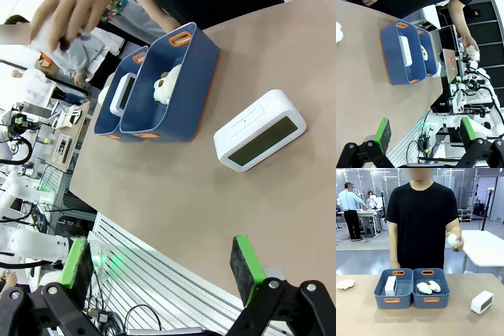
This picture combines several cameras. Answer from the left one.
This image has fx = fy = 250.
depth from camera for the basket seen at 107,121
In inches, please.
Maybe 32.0 inches.

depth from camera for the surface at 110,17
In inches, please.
Maybe 70.4 inches.

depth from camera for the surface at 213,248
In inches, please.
Maybe 16.5 inches.

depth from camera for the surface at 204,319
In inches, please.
Maybe 21.6 inches.

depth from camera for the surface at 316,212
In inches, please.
Maybe 11.8 inches.

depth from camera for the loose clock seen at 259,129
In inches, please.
Maybe 13.0 inches.

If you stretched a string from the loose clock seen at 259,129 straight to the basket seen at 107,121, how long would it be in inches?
Looks like 23.3 inches.

